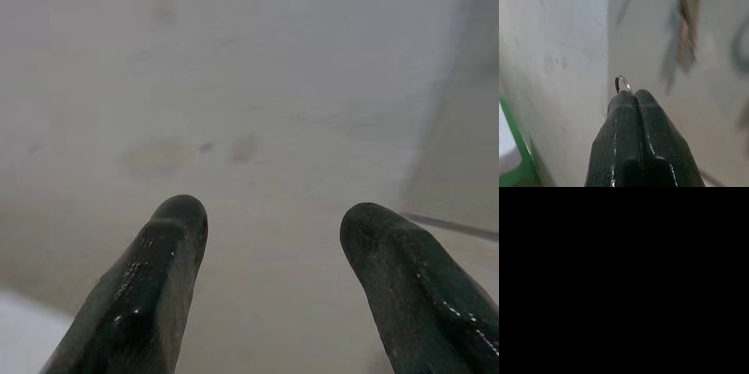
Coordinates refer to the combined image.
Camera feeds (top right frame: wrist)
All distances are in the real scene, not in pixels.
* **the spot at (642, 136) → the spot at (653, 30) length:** 113 mm.
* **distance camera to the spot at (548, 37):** 386 mm.
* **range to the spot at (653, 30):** 154 mm.
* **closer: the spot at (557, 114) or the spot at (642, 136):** The spot at (642, 136).
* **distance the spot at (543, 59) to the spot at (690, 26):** 422 mm.
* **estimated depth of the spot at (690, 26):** 126 mm.
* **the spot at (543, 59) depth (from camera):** 463 mm.
